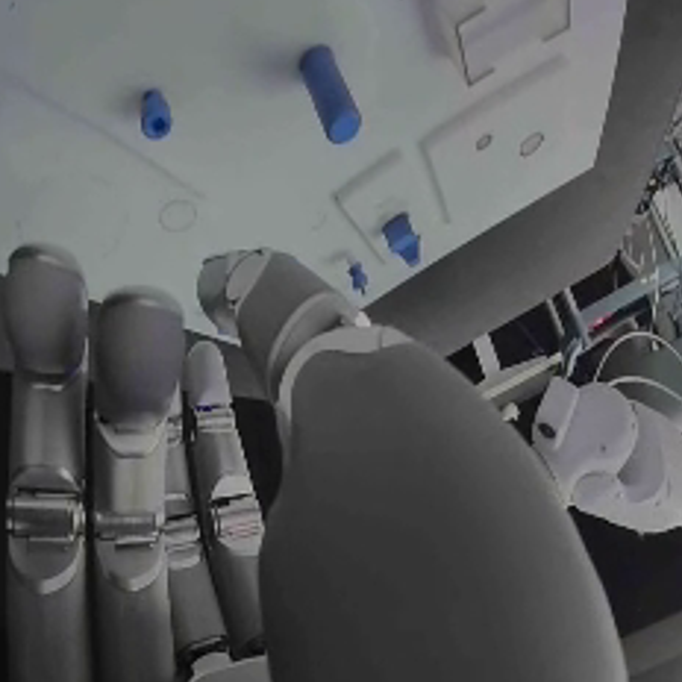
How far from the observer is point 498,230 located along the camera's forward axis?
1.311 ft

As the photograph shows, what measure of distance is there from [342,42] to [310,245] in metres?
0.14

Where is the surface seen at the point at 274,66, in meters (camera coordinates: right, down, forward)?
(-0.028, -0.103, 0.169)

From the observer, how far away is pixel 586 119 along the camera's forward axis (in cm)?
28.7

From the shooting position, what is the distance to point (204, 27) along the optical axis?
13.8cm

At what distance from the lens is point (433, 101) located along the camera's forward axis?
0.23 metres

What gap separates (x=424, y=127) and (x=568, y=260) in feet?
1.40

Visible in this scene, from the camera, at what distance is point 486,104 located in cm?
23.8

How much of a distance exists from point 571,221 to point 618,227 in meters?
0.16

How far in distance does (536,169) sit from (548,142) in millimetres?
29

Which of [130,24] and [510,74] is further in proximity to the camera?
[510,74]

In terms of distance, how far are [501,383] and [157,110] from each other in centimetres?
146.5

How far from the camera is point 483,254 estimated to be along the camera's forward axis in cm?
43.5

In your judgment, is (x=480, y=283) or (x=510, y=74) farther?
(x=480, y=283)

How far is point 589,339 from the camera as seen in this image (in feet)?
3.98

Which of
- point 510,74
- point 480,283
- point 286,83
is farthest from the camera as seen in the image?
point 480,283

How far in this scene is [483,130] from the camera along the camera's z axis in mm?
255

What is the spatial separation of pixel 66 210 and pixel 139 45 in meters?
0.08

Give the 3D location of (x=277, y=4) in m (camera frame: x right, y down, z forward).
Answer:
(-0.023, -0.114, 0.146)

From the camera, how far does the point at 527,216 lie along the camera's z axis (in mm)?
399

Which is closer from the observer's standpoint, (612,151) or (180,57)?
(180,57)

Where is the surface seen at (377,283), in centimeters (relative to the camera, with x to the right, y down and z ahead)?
(3.6, -4.5, 38.5)

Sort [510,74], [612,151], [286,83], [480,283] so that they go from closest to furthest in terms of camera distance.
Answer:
1. [286,83]
2. [510,74]
3. [612,151]
4. [480,283]
